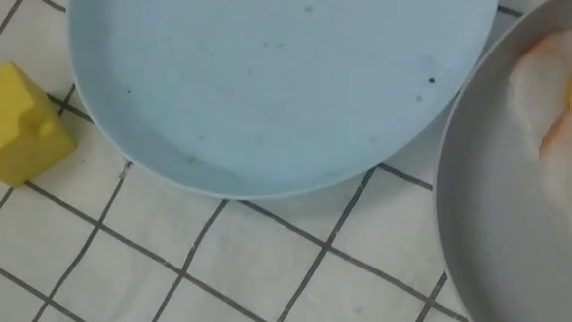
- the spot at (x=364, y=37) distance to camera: 39 cm.
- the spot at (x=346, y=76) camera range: 39 cm.
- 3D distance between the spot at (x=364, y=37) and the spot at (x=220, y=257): 11 cm.
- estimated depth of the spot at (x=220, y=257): 37 cm.
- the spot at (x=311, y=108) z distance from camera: 39 cm.
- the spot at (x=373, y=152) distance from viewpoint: 37 cm.
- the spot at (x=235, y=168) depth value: 38 cm.
